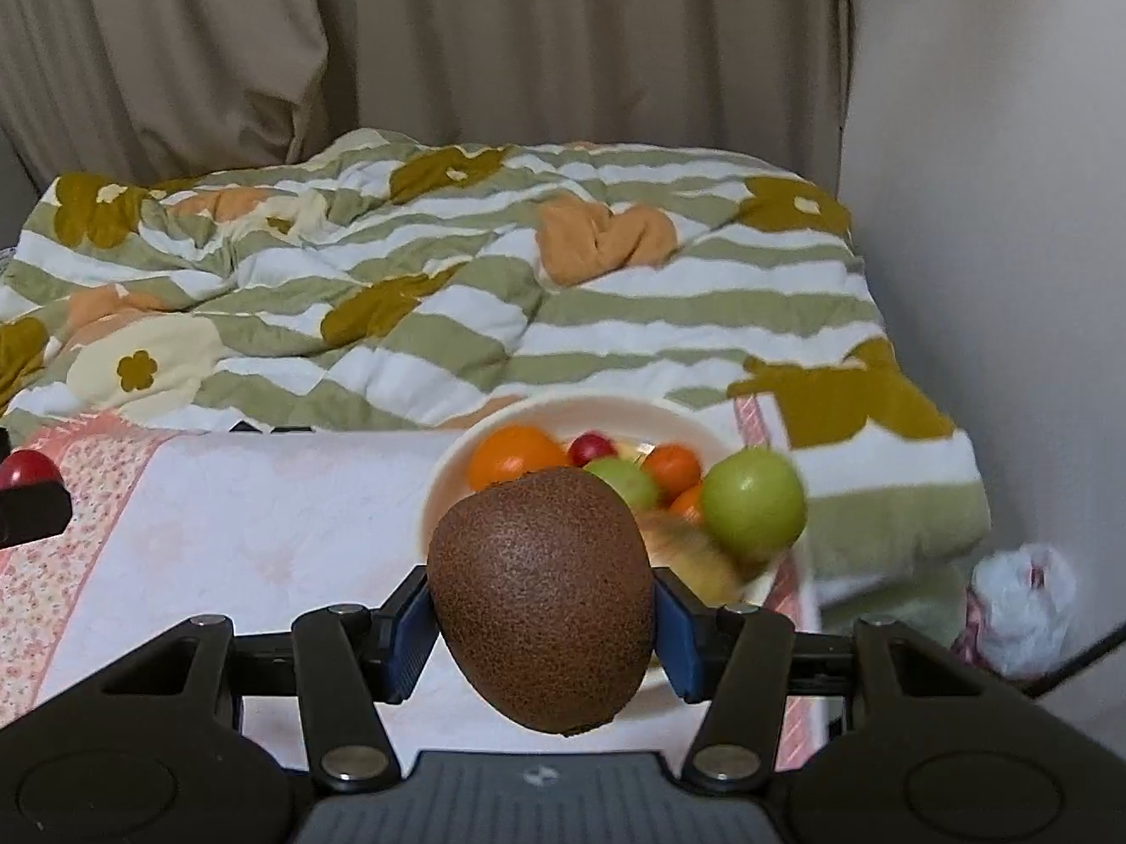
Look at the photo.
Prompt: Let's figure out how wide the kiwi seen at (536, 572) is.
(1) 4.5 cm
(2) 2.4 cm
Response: (1)

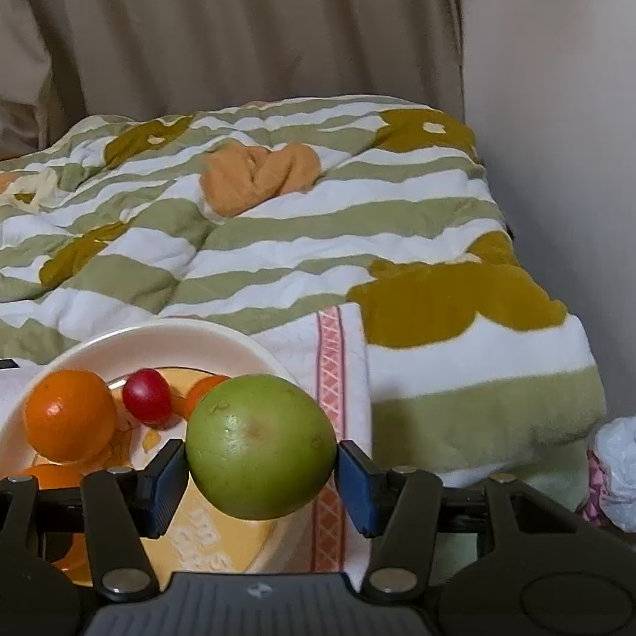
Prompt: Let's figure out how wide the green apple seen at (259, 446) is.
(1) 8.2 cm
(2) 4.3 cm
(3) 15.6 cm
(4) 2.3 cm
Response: (2)

